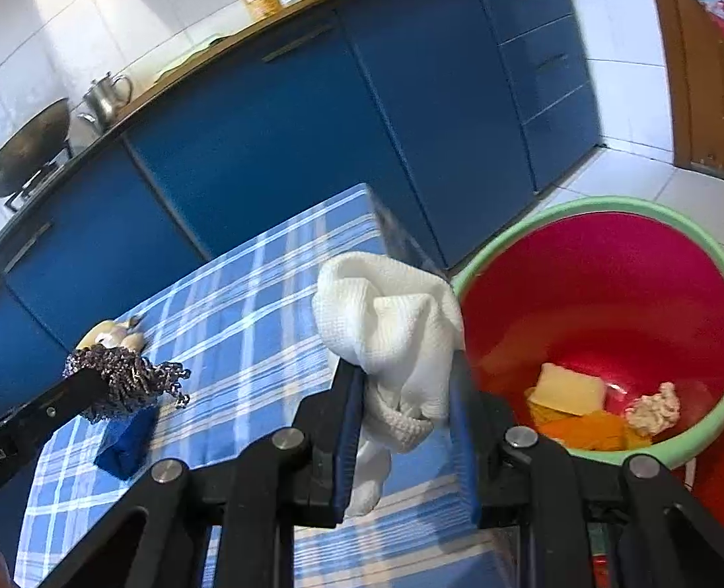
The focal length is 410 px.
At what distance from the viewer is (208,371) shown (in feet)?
1.21

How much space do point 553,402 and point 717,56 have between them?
1022 mm

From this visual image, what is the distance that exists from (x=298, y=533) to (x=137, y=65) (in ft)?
4.01

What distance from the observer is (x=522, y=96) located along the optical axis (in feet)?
3.09

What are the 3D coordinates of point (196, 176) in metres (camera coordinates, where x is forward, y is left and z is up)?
(0.688, 0.312, 0.210)

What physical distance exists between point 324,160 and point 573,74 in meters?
0.86

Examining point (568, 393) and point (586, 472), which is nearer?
point (586, 472)

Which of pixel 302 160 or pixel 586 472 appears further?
pixel 302 160

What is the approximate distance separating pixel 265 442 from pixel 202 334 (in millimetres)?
372

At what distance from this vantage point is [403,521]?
0.19 m

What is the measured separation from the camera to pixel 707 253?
234 millimetres

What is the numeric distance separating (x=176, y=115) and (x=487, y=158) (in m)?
0.76

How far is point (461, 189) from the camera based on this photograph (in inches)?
38.73

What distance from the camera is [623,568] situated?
49 mm

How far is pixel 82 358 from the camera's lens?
0.619ft

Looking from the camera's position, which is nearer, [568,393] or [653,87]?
[568,393]

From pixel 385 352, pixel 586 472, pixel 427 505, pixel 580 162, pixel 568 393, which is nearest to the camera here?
pixel 586 472

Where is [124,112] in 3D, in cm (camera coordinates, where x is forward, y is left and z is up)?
(58.3, 43.6, 30.8)

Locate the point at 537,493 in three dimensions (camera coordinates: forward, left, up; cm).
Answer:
(6.1, -3.0, -3.6)

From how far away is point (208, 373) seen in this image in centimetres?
36.7

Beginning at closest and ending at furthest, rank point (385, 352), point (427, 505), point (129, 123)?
point (385, 352) < point (427, 505) < point (129, 123)

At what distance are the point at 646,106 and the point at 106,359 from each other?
1.40 meters

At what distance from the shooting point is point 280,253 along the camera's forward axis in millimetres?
467
